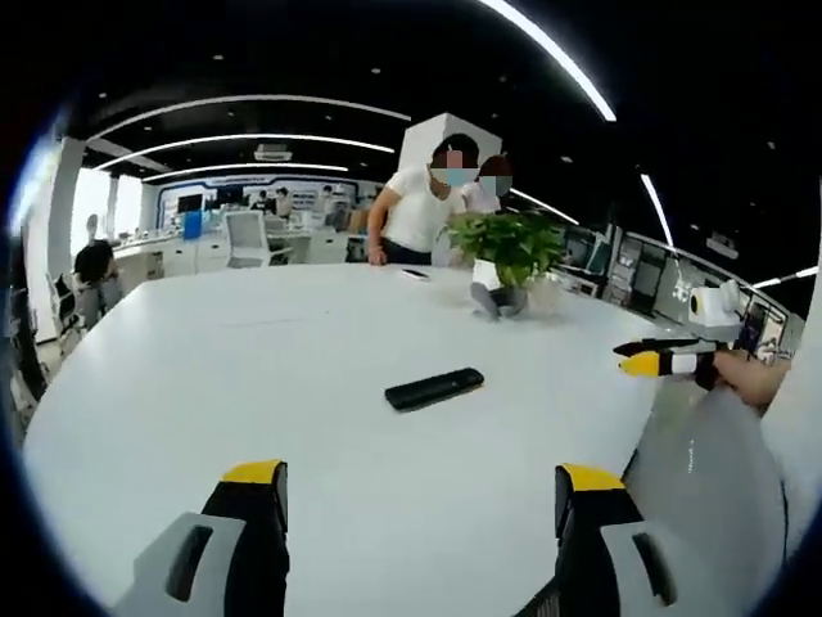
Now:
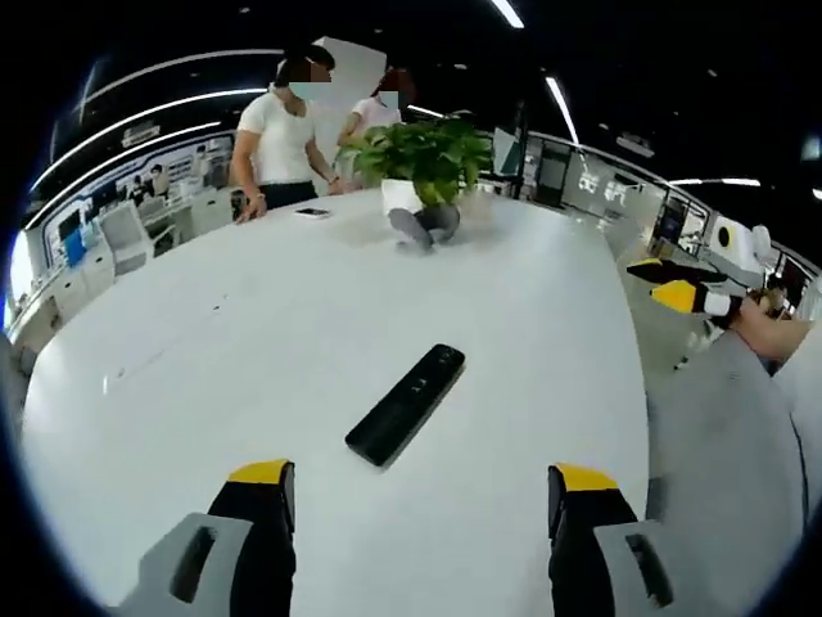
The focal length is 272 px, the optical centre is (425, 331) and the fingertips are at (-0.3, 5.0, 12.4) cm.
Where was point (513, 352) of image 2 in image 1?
[525, 390]
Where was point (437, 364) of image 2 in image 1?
[465, 377]
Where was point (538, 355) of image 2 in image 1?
[546, 397]
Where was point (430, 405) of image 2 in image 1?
[448, 395]
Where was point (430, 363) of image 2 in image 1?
[460, 375]
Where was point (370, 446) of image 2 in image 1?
[397, 403]
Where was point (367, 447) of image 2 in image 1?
[395, 403]
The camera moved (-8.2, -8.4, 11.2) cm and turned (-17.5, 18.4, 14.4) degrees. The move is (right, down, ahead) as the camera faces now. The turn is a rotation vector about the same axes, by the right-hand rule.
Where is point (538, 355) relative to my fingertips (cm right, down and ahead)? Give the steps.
Same point in image 1: (546, 397)
Lens distortion: too large to triangulate
Depth by eye ≈ 32.0 cm
Right of the camera ≈ 14.3 cm
Down from the camera ≈ 3.0 cm
From the fingertips = (right, down, depth) - fingertips = (14.3, 3.0, 32.0) - (-0.3, 5.0, 12.4) = (14.6, -2.0, 19.6) cm
If I closed now, would that point be between the fingertips? no
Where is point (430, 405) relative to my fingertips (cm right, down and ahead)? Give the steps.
Same point in image 1: (448, 395)
Lens distortion: small
With the camera's turn undone = (448, 395) rotated by (17.5, -18.4, -14.4) degrees = (365, 315)
Shift in y = 315 - 405 = -90 px
Pixels from centre = 315 - 331 = -16 px
Depth = (focal length · move down - pixels from centre · move ahead) / shift = (272 · (-8.4) - (-16) · 11.2) / (-90) = (-2284.8 - (-179.2)) / (-90) = -2105.6 / (-90) = 23.4 cm
Right of the camera ≈ 0.5 cm
Down from the camera ≈ 6.5 cm
From the fingertips = (right, down, depth) - fingertips = (0.5, 6.5, 23.4) - (-0.3, 5.0, 12.4) = (0.8, 1.5, 11.0) cm
If I closed now, would that point be between the fingertips? no
